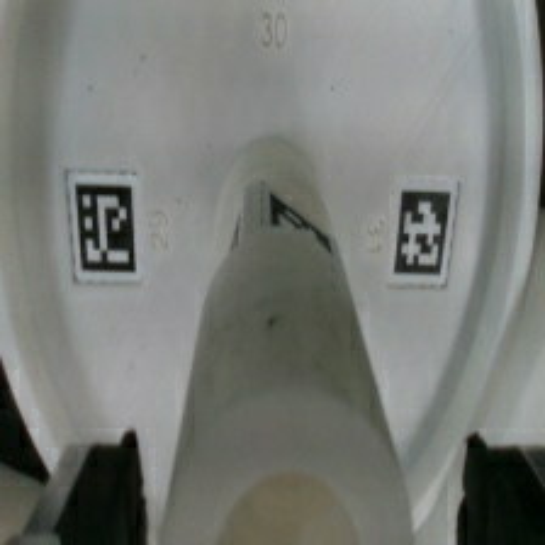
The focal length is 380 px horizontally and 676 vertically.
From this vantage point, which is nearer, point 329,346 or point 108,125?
point 329,346

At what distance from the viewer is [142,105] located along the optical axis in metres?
0.136

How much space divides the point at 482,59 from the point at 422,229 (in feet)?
0.134

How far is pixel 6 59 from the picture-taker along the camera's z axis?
12.2cm

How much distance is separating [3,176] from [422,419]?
0.174 meters

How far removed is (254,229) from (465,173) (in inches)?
3.94

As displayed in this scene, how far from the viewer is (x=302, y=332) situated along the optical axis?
65 millimetres

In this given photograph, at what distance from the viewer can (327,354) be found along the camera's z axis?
63mm

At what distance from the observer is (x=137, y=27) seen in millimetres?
131

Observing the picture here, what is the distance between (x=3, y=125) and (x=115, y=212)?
38 mm

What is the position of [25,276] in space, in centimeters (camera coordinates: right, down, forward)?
(-9.2, 0.2, 14.2)

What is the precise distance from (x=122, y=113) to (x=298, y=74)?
6.3cm

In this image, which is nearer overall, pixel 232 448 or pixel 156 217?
pixel 232 448

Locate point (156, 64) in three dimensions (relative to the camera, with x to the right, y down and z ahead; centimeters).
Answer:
(-4.1, -4.0, 13.3)

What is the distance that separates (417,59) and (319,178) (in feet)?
0.139

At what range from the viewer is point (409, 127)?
14.6 centimetres

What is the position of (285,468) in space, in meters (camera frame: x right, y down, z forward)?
(0.001, 0.017, 0.059)

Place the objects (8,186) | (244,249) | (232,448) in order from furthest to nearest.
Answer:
1. (8,186)
2. (244,249)
3. (232,448)

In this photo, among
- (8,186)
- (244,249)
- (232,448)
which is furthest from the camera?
(8,186)

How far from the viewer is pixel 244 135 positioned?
0.141 m

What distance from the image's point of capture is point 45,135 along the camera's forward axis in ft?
0.442

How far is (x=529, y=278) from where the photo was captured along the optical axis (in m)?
0.156

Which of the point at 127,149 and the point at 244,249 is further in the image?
the point at 127,149
